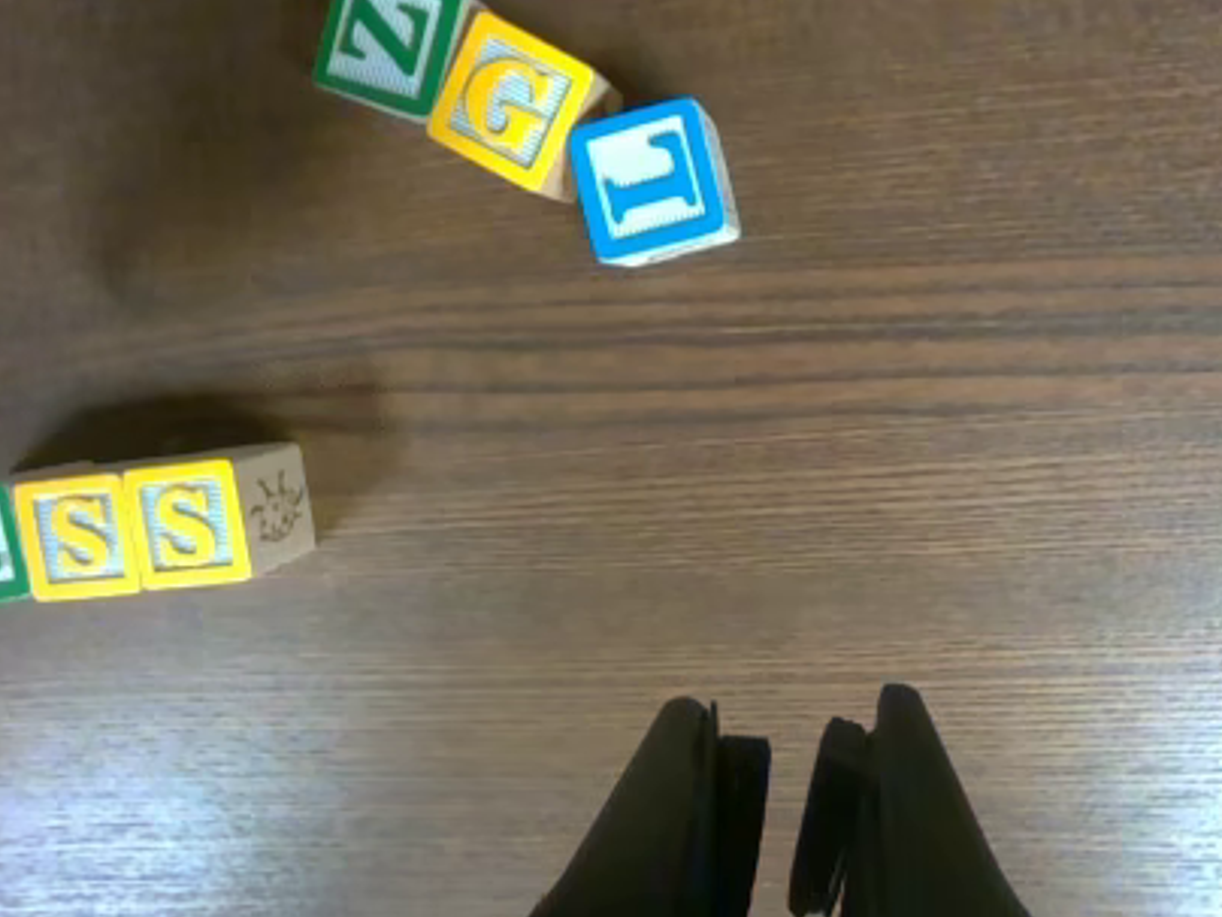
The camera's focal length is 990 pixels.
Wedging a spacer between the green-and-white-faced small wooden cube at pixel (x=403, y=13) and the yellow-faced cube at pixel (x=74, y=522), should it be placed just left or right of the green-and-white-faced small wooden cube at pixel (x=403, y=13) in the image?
left
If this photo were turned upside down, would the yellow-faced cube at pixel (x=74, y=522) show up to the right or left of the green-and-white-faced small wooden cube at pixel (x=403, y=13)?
right
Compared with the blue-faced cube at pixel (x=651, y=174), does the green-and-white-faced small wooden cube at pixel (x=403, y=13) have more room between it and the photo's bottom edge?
yes
